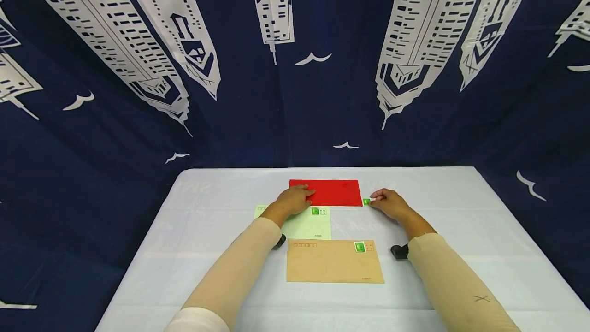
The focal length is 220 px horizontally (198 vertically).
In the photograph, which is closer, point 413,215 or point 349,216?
point 413,215

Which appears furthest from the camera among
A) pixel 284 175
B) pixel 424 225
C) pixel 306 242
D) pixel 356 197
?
pixel 284 175

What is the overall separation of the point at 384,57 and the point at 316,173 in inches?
16.10

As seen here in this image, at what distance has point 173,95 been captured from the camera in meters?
0.53

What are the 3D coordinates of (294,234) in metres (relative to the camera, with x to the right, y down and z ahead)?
(0.016, 0.202, 0.587)

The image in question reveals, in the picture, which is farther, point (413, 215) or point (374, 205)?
point (374, 205)

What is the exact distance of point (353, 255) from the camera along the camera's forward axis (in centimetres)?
53.9

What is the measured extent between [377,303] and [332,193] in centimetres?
31.8

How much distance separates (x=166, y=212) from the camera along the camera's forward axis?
0.66m

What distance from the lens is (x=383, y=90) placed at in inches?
20.77

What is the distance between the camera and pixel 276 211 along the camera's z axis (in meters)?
0.51

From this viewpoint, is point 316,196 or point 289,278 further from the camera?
point 316,196

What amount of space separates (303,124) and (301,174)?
202mm

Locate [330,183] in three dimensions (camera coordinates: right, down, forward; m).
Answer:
(0.132, 0.061, 0.708)

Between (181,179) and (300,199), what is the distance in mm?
449

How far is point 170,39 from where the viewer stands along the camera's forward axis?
1.357 ft

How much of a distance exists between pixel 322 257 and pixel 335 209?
15.1 centimetres

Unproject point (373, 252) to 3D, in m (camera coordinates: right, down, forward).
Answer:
(0.208, 0.236, 0.543)

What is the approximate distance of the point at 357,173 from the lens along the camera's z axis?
28.96 inches

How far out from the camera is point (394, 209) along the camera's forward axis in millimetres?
537

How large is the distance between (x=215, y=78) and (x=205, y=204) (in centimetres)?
40.4

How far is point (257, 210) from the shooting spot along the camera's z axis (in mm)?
654

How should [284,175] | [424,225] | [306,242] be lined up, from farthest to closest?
1. [284,175]
2. [306,242]
3. [424,225]
